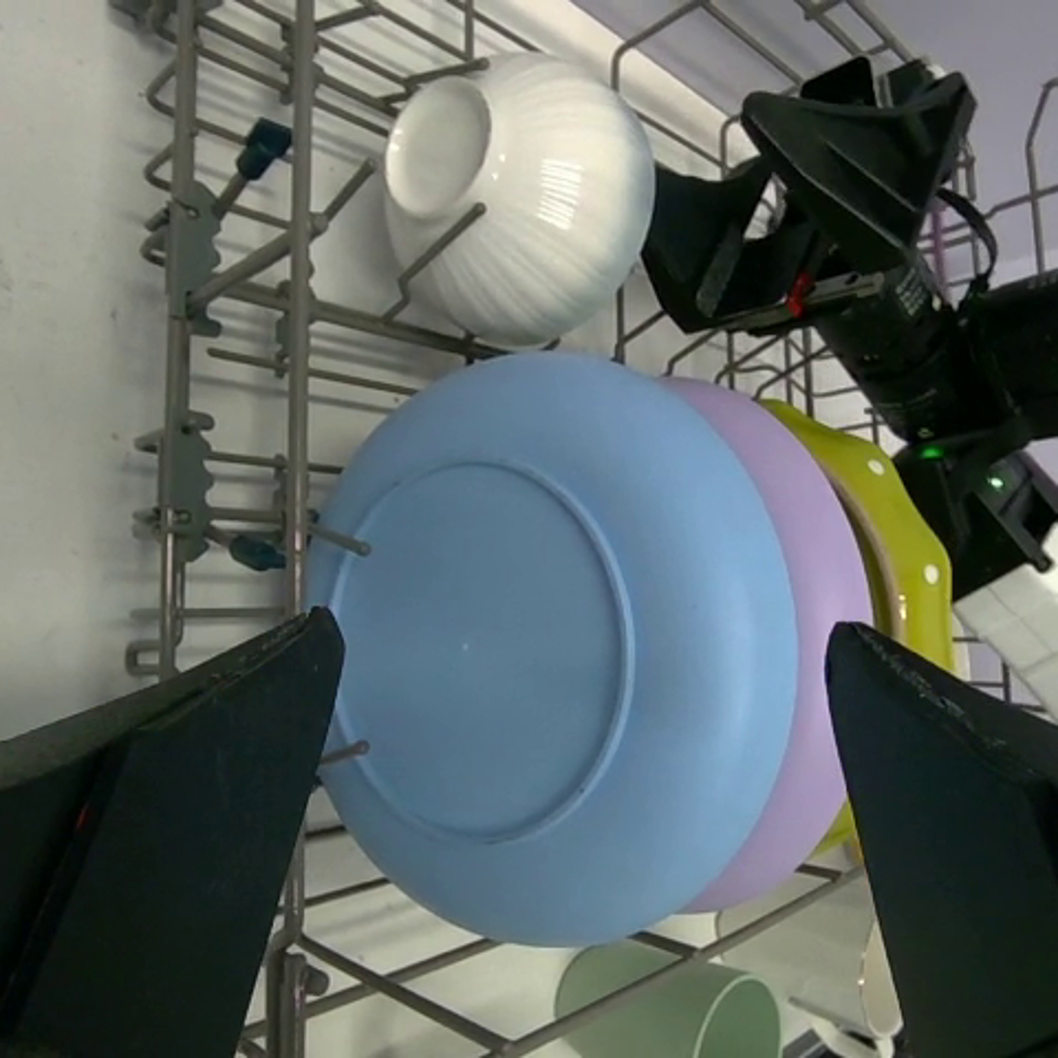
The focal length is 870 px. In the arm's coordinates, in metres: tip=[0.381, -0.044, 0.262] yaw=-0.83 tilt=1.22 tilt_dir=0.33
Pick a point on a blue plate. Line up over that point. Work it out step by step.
Blue plate: at (565, 616)
Spot straight below the gripper: (103, 649)
Error right in the picture ≈ 0.056 m
Error up in the picture ≈ 0.009 m
Picture right, in the arm's axes = (cos(yaw), sin(yaw)) = (cos(-0.83), sin(-0.83)) = (0.675, -0.738)
Picture up, in the arm's axes = (-sin(yaw), cos(yaw)) = (0.738, 0.675)
Move = error right × picture right + error up × picture up = 0.056 × (0.675, -0.738) + 0.009 × (0.738, 0.675) = (0.044, -0.035) m
New position = tip + move = (0.381, -0.044) + (0.044, -0.035) = (0.425, -0.079) m
Distance to move = √(0.044² + (-0.035)²) = 0.056 m
Lined up before moving (within 0.02 m)? 0.056 ≥ 0.02, so no
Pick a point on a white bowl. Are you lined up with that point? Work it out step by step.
White bowl: at (525, 137)
Spot straight below the gripper: (103, 649)
Error right in the picture ≈ 0.086 m
Error up in the picture ≈ 0.192 m
Picture right, in the arm's axes = (cos(yaw), sin(yaw)) = (cos(-0.83), sin(-0.83)) = (0.675, -0.738)
Picture up, in the arm's axes = (-sin(yaw), cos(yaw)) = (0.738, 0.675)
Move = error right × picture right + error up × picture up = 0.086 × (0.675, -0.738) + 0.192 × (0.738, 0.675) = (0.200, 0.066) m
New position = tip + move = (0.381, -0.044) + (0.200, 0.066) = (0.581, 0.022) m
Distance to move = √(0.200² + 0.066²) = 0.211 m
Lined up (within 0.02 m)? 0.211 ≥ 0.02, so no
